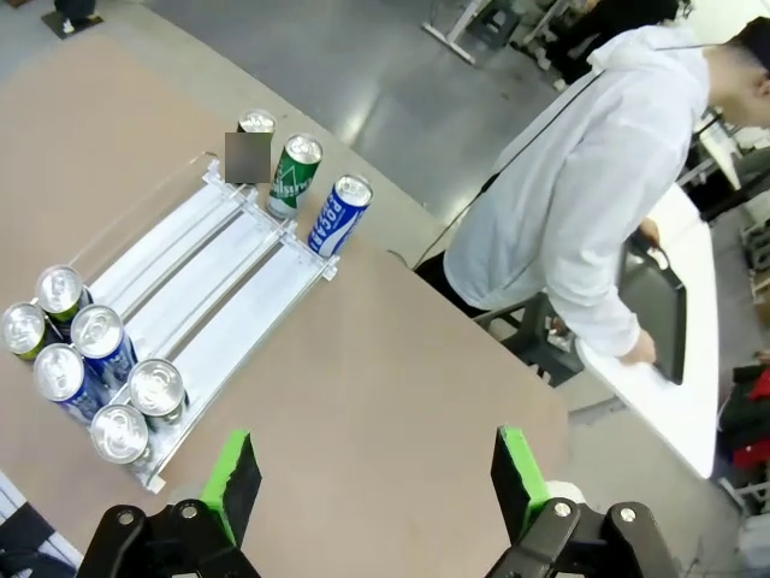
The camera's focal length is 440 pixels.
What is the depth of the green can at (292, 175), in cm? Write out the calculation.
Real span: about 4.8 cm
Endpoints: (276, 169), (310, 183)
Apparent span = sqrt((310 - 276)^2 + (183 - 169)^2) = 37 px
Depth = focal length * real span / apparent span = 440 * 4.8 / 37 = 57.1 cm
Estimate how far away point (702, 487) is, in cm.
219.5
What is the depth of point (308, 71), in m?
2.102
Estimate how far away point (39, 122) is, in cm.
51.1
